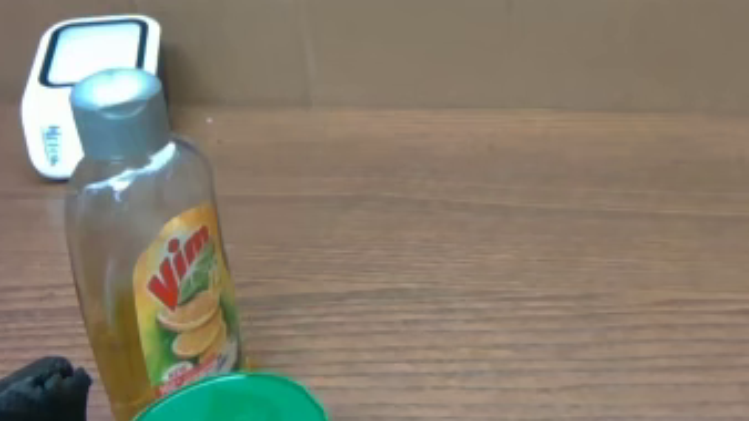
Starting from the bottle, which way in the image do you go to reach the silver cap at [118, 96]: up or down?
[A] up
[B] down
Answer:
[A]
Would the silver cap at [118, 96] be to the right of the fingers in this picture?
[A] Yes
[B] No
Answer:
[B]
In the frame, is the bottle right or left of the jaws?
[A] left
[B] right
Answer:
[A]
